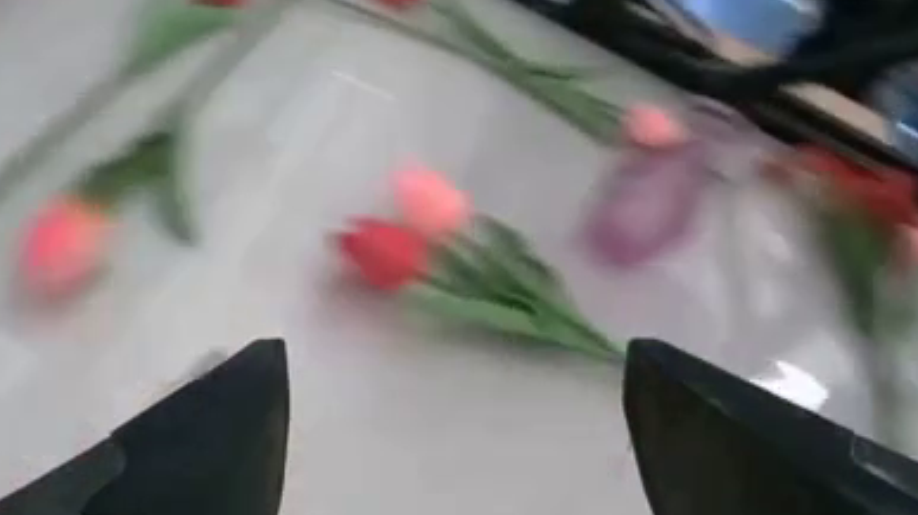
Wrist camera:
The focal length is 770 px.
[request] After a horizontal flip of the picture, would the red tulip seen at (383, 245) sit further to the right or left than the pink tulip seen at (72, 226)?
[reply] left
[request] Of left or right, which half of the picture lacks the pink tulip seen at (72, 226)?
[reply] right
